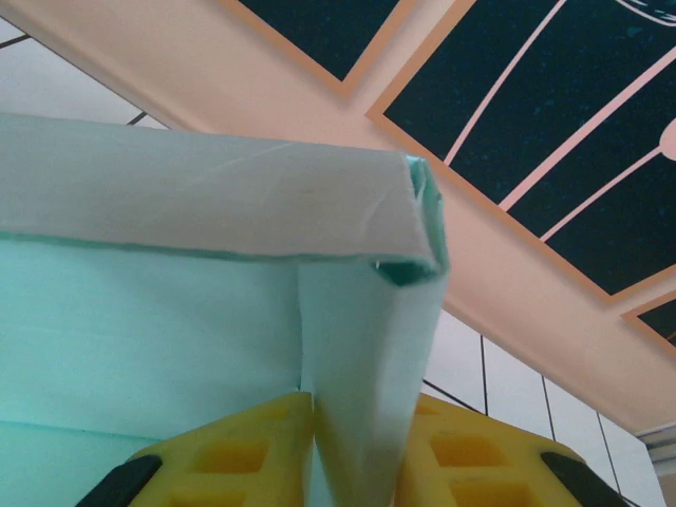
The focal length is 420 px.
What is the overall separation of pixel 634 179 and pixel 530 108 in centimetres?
11.3

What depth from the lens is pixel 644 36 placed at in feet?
0.936

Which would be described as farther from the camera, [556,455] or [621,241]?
[621,241]

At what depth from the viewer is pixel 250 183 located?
2.77 inches

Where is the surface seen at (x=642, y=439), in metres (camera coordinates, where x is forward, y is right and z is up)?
(0.561, 0.414, -0.247)

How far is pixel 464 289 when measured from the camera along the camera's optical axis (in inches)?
18.22

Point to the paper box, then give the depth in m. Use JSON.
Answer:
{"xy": [364, 350], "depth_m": 0.066}

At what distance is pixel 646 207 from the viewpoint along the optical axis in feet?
1.196

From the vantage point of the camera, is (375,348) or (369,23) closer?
(375,348)

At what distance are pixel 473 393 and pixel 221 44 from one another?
38.5cm

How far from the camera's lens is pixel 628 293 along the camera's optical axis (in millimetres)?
427

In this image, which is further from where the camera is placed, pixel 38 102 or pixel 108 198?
pixel 38 102

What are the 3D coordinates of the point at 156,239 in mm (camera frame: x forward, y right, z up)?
(55, -24, 2)

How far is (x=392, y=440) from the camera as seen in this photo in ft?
0.210

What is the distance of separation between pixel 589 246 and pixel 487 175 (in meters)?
0.129

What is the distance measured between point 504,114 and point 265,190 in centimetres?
32.4

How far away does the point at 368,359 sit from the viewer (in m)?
0.065

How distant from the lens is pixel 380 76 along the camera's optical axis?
33.6cm
